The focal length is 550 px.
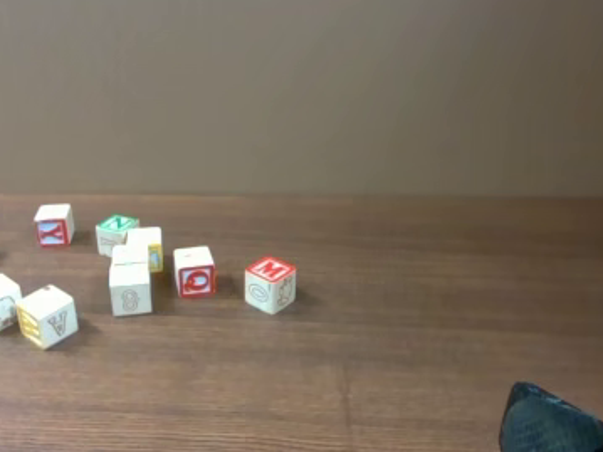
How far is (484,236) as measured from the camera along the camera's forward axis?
56.2cm

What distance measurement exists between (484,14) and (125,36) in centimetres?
36.4

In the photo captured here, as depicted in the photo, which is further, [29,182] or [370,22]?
[29,182]

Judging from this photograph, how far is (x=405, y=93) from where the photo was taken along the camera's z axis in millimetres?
592

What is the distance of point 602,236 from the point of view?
0.575 metres

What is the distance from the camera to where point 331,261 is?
0.502 meters

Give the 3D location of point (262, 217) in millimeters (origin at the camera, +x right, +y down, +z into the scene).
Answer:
(-42, -9, 578)

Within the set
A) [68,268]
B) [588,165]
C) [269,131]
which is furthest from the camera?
[588,165]

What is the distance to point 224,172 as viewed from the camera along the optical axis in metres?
0.618

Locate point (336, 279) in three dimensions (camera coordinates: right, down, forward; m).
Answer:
(0.029, 0.046, 0.476)

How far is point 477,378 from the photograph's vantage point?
1.238 feet

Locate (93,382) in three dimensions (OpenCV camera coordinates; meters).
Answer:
(-0.137, 0.103, 0.347)

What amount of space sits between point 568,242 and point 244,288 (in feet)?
1.067

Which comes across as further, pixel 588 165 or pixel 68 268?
pixel 588 165

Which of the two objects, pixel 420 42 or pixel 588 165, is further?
pixel 588 165

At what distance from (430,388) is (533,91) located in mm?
380

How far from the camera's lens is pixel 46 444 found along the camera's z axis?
0.989 feet

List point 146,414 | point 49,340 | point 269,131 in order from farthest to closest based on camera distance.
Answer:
point 269,131 > point 49,340 > point 146,414

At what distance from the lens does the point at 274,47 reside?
1.826ft

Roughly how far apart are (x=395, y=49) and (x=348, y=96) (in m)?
0.066

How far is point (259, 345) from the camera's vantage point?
0.392m

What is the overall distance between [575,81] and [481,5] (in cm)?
13.6

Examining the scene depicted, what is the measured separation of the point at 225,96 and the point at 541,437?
0.530m
